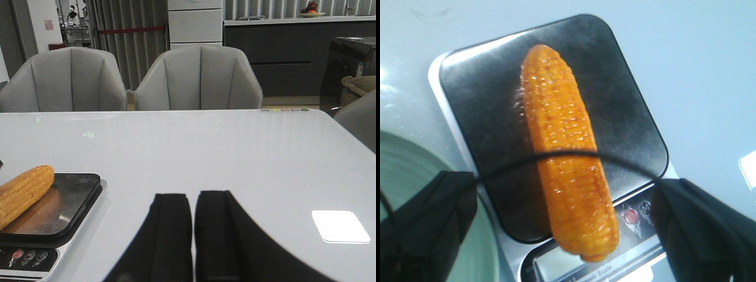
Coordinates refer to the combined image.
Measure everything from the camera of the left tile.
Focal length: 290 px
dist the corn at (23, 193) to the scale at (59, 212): 51 mm.
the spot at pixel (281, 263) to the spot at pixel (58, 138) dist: 730 mm.
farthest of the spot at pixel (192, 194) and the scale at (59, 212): The spot at pixel (192, 194).
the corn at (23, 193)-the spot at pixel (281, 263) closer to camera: The spot at pixel (281, 263).
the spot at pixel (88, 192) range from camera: 420 mm.
